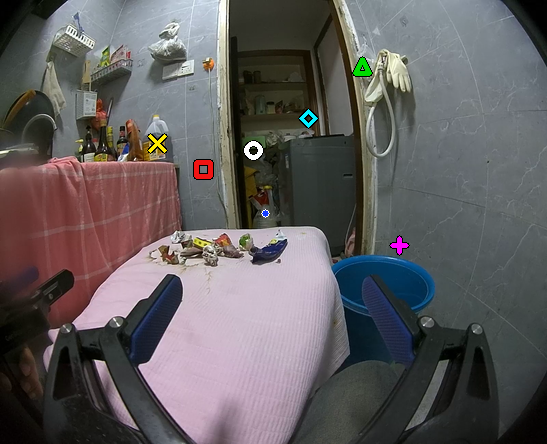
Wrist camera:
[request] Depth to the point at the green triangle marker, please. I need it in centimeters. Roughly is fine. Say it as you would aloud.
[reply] Seventy-seven centimetres.
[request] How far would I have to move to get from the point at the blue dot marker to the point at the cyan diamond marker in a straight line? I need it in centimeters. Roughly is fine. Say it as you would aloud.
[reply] One hundred seventeen centimetres.
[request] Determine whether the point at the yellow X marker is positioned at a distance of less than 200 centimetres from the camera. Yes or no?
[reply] Yes.
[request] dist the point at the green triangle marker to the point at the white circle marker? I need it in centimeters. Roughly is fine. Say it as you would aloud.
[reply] One hundred thirty-six centimetres.
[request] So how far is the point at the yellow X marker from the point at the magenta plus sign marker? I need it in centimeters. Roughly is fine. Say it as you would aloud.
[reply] One hundred twenty-six centimetres.
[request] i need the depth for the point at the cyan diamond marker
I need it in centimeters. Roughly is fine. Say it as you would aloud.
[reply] Two hundred eleven centimetres.
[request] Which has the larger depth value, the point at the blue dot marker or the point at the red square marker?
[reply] The point at the blue dot marker.
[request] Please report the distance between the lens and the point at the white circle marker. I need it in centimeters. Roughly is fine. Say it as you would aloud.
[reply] One hundred ninety-eight centimetres.
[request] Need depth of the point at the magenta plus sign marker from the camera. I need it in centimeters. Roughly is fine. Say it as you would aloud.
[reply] Ninety-three centimetres.
